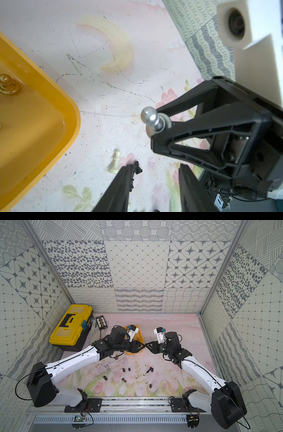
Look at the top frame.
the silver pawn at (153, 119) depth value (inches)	3.9
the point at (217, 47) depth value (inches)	20.4
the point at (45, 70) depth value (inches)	10.5
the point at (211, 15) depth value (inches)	19.1
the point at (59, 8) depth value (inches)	12.0
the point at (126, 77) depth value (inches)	13.8
